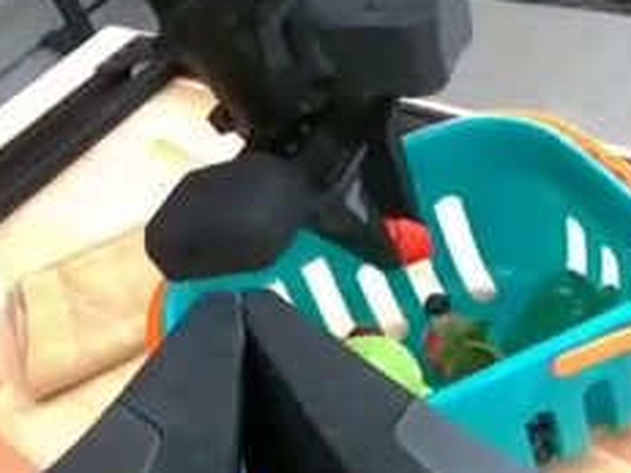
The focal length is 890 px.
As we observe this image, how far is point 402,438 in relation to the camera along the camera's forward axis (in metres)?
0.072

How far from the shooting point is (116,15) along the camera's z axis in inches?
127.68

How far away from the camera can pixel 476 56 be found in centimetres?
232.0

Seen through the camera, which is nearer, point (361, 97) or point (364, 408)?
point (364, 408)

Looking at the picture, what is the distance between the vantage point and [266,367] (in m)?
0.087

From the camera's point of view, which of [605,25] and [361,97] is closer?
[361,97]

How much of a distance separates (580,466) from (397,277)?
0.439ft

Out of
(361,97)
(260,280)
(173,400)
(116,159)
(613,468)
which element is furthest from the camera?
(116,159)

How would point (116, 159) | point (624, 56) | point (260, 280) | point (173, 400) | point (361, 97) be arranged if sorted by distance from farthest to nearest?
point (624, 56) > point (116, 159) > point (260, 280) > point (361, 97) > point (173, 400)

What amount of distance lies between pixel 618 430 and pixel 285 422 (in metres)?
0.386

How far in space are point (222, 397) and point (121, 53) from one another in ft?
2.723

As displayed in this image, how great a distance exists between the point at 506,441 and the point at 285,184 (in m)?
0.140

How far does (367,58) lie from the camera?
0.340m

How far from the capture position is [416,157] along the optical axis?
476mm

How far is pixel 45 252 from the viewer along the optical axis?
0.681 m

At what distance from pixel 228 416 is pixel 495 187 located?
428mm

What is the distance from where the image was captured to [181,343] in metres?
0.087

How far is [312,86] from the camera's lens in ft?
1.138

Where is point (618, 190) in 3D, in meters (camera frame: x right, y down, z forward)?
(0.131, -0.022, 0.420)

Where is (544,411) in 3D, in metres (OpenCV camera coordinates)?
(0.093, 0.072, 0.398)

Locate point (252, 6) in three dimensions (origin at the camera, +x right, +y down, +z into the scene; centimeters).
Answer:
(-2.4, -8.7, 33.2)

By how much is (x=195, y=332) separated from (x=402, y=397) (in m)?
0.023

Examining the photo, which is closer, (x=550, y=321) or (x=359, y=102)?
(x=359, y=102)
